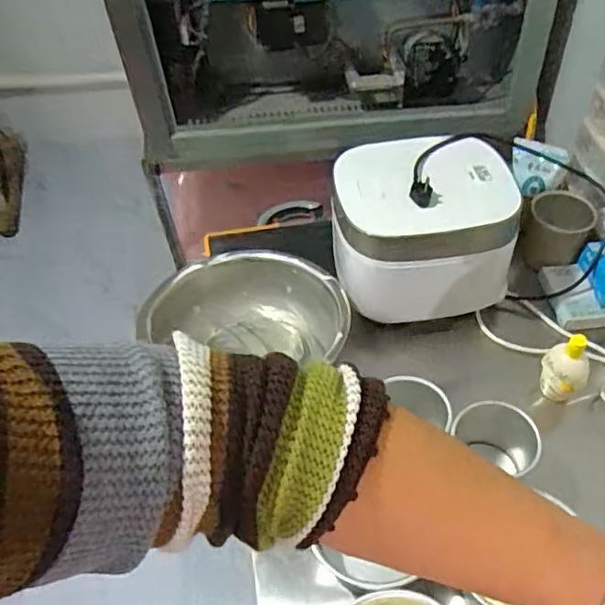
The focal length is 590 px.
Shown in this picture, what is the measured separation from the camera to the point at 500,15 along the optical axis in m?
1.260

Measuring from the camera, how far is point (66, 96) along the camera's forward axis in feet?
8.328

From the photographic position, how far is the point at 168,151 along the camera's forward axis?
4.348 ft

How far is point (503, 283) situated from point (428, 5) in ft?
2.255

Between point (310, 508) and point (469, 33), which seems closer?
point (310, 508)

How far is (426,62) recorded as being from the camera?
1.319 m

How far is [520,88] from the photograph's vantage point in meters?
1.298

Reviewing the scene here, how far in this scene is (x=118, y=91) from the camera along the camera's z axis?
2462mm

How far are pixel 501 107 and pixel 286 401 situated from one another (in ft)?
4.018

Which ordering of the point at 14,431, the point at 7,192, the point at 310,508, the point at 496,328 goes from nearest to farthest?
1. the point at 14,431
2. the point at 310,508
3. the point at 496,328
4. the point at 7,192

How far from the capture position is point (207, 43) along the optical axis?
4.351 feet

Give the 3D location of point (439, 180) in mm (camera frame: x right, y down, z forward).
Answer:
(196, -166, 845)

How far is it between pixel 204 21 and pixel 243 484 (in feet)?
3.906

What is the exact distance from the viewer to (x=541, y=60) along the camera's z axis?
1265 millimetres

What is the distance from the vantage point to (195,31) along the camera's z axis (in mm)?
1298

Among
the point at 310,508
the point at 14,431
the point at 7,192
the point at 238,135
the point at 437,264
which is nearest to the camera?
the point at 14,431

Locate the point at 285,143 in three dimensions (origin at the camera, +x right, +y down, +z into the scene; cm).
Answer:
(-2.3, -31.9, 133.1)

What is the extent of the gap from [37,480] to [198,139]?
114.1 centimetres

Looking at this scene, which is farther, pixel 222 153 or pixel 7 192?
pixel 7 192

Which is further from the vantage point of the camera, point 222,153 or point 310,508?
point 222,153

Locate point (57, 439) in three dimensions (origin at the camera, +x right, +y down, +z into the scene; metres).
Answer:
(-0.094, 0.056, 0.246)

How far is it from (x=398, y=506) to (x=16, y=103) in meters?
2.681

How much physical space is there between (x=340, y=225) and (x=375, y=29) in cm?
66.7
